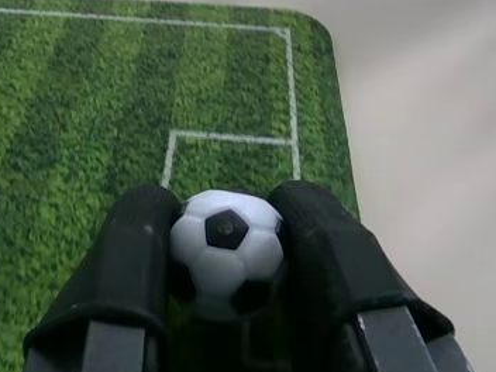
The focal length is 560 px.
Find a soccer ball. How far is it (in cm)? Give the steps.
Position in the image: (226, 243)
Edge pixels: (227, 192), (227, 320)
Apparent size = 320 - 192 = 128 px
True size ≈ 2.0 cm
Distance from the camera = focal length * true size / apparent size = 560 * 2.0 / 128 = 8.8 cm
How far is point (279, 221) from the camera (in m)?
0.087
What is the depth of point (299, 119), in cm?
14.0
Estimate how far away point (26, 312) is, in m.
0.105
